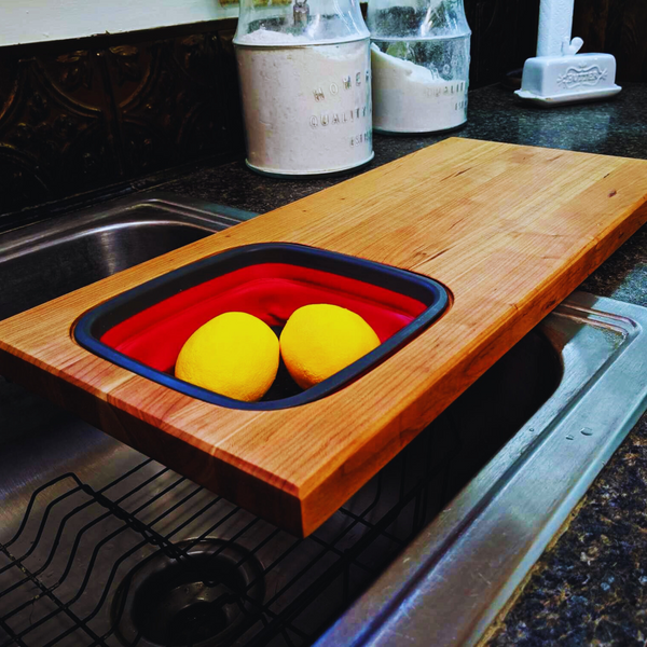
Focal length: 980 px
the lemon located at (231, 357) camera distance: 773 millimeters
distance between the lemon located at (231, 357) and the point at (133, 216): 403 millimeters
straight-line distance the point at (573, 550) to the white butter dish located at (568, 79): 961 millimeters
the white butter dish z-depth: 1469 millimeters
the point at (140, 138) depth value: 1166 millimeters
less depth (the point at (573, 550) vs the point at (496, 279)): the point at (573, 550)
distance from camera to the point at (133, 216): 1119 millimeters
